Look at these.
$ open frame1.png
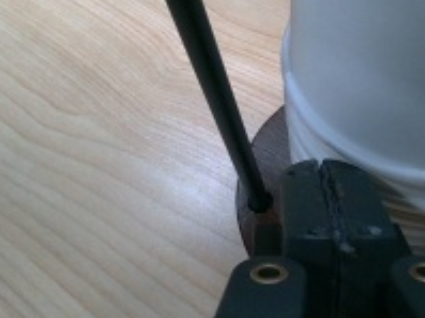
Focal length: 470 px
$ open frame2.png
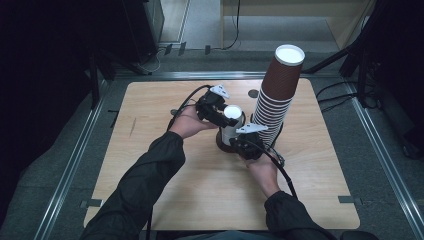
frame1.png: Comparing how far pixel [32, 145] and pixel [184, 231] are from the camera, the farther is pixel [32, 145].
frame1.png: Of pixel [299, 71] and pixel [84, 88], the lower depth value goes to pixel [299, 71].
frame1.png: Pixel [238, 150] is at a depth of 12.5 centimetres.
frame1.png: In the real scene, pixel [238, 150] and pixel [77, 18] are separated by 16.4 centimetres, point to point.
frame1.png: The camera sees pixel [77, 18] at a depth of 25.4 centimetres.
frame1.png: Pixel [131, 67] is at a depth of 22.5 centimetres.
